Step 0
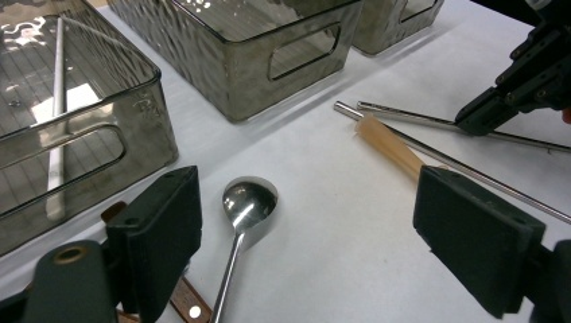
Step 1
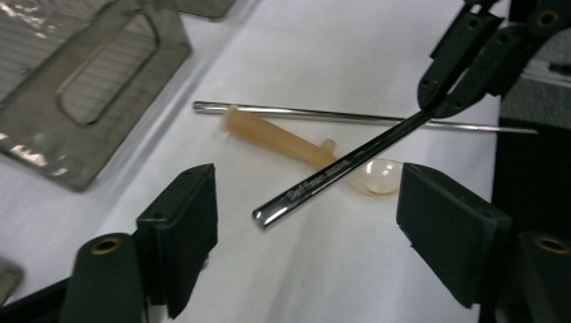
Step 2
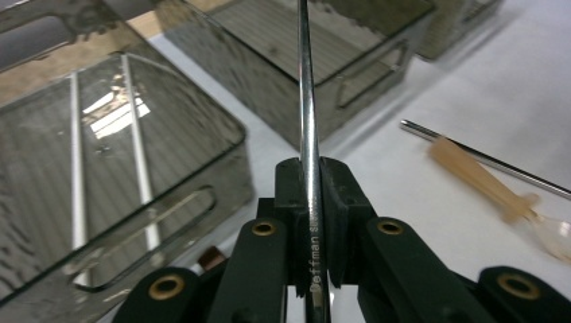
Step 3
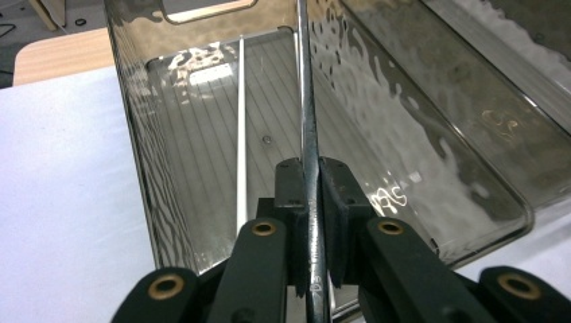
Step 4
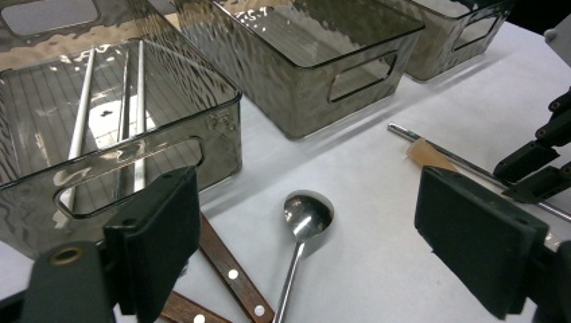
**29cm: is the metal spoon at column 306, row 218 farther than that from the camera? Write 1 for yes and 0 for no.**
0

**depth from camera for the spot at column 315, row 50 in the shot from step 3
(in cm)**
26.8cm

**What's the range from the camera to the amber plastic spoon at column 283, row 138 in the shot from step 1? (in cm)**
19.3cm

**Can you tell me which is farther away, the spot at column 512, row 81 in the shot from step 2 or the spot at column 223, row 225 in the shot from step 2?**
the spot at column 512, row 81 in the shot from step 2

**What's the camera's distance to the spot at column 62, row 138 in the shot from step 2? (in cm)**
26.7cm

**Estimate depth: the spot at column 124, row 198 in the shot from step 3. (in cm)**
20.5cm

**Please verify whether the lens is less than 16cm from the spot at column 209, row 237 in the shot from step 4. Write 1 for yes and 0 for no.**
0

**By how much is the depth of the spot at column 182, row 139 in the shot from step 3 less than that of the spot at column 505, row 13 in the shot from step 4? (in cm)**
12.6cm

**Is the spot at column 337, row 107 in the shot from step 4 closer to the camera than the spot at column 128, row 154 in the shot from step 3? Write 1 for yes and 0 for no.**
0

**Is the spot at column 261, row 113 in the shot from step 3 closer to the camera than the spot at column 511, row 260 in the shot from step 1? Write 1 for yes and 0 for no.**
0

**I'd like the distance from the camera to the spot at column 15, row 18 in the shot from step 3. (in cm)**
135.6cm

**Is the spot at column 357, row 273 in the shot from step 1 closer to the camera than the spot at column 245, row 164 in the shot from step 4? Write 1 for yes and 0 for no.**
1

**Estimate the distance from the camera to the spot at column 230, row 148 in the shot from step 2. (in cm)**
16.3cm

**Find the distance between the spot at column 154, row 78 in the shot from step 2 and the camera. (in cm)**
28.2cm

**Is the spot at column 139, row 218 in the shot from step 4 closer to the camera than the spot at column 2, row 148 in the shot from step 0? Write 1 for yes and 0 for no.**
1

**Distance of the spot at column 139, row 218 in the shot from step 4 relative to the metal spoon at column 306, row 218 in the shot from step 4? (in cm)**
15.5cm

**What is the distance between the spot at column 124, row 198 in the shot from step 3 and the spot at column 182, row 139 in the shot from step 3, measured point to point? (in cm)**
6.0cm

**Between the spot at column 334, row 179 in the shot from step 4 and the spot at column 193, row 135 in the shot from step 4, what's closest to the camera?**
the spot at column 193, row 135 in the shot from step 4

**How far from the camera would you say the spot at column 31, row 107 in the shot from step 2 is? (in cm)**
29.1cm

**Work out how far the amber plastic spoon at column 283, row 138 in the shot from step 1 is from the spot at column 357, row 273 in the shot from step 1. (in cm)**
9.4cm

